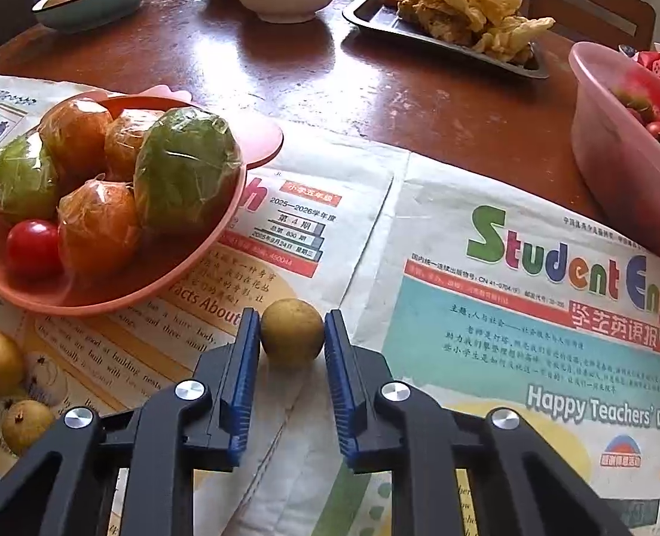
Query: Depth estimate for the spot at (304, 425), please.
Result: 11.8 cm
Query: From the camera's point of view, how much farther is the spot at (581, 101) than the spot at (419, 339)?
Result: 4.6 cm
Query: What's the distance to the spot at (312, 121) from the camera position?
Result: 21.0 cm
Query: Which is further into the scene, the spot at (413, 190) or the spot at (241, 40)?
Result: the spot at (241, 40)
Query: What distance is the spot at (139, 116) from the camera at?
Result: 15.0 cm
